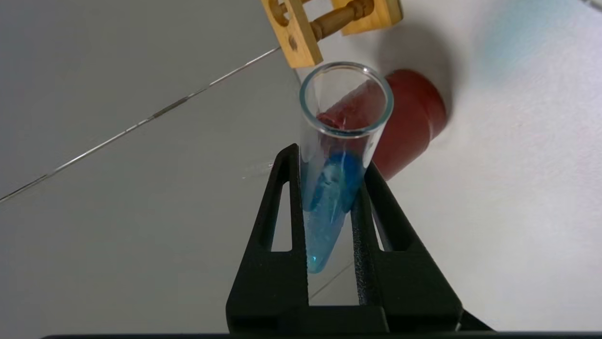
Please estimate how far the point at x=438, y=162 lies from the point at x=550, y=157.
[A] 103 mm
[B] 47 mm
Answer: [A]
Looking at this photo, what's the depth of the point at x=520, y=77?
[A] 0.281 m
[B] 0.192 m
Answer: [B]
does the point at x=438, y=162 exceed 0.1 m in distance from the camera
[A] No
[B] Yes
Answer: [B]
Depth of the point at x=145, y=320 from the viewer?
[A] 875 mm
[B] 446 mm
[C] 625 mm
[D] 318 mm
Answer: [B]
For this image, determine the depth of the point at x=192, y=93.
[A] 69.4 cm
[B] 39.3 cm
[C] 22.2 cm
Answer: [B]
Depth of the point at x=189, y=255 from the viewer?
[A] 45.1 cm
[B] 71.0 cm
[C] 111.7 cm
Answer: [A]
